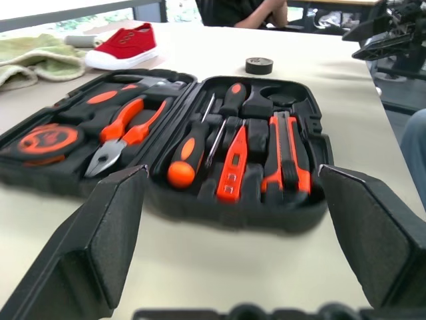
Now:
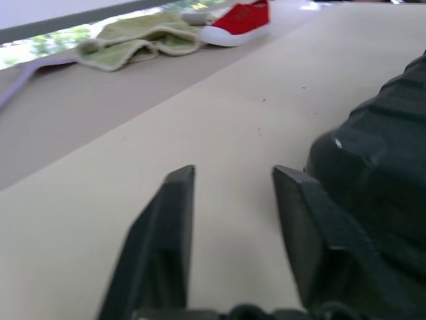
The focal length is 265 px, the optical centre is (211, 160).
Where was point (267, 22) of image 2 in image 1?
[154, 46]
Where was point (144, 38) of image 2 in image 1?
[19, 63]
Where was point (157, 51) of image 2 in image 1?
[36, 77]
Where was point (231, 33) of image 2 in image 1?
[117, 57]
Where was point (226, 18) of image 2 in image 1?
[110, 42]
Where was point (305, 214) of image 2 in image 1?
on the gripper
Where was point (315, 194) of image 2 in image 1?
on the gripper
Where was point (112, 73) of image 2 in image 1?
out of view
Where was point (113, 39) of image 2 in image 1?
out of view
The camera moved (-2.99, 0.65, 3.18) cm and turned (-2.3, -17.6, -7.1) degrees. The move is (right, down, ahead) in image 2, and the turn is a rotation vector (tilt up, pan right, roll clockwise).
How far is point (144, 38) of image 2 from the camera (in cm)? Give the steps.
Match in image 1: (19, 63)
Lens distortion: small
Without the rotation = (19, 63) rotated by (2.3, 17.6, 7.1) degrees = (133, 50)
Shift in y = 50 - 38 = 12 px
Pixels from centre = 50 - 160 = -110 px
Depth = (focal length * move down - pixels from centre * move ahead) / shift = (265 * 0.65 - (-110) * 3.18) / 12 = (172.25 - (-349.8)) / 12 = 522.05 / 12 = 43.5 cm
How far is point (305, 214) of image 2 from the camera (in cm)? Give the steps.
Match in image 1: it moves with the camera, so can't triangulate
Depth by eye ~ 6.9 cm
